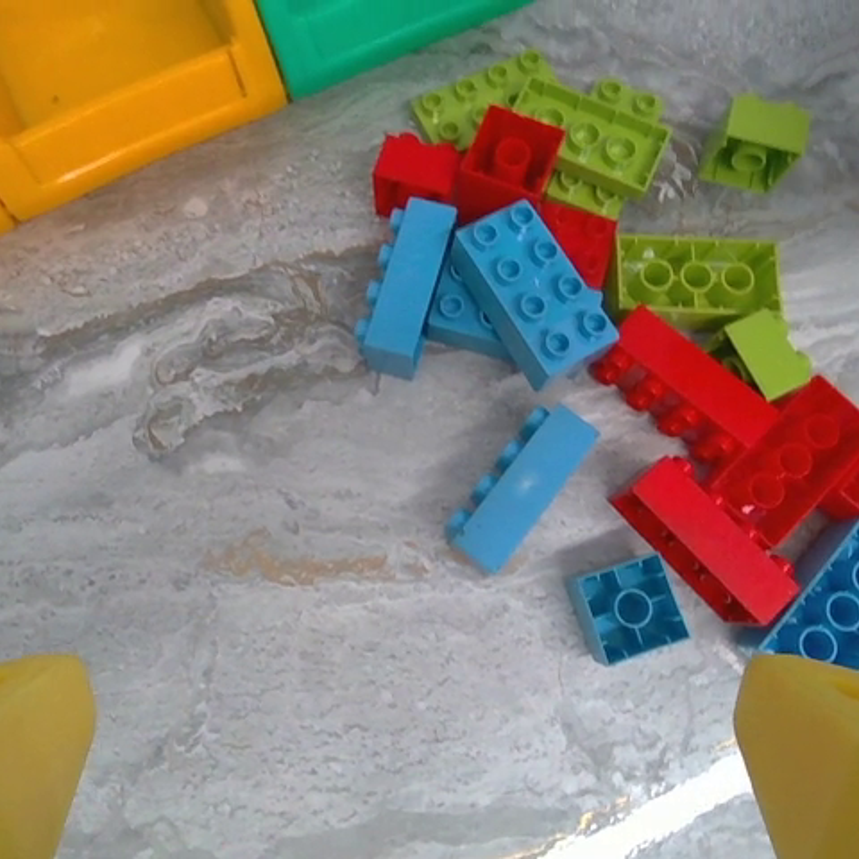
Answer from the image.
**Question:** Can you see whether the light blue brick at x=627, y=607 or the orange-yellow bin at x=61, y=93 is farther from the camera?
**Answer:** The orange-yellow bin

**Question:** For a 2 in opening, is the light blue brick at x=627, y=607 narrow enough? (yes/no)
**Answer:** Yes

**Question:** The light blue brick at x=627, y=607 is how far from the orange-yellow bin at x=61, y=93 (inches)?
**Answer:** Around 12.9 in

